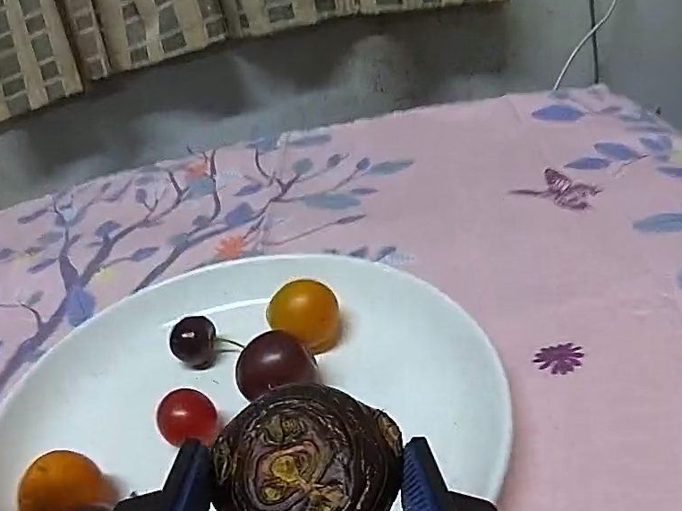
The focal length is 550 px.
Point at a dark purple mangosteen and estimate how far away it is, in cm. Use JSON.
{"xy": [306, 483], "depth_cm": 11.4}
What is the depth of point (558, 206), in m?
0.378
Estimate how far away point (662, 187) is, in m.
0.355
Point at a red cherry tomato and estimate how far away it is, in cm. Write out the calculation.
Location: (185, 416)
Edges: (155, 419), (218, 415)
Apparent size = sqrt((218 - 155)^2 + (419 - 415)^2) = 63 px
Real size ≈ 3.0 cm
Distance = focal length * real size / apparent size = 550 * 3.0 / 63 = 26.2 cm
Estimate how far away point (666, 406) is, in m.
0.211
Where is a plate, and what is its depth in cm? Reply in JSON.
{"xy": [447, 385], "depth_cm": 24.8}
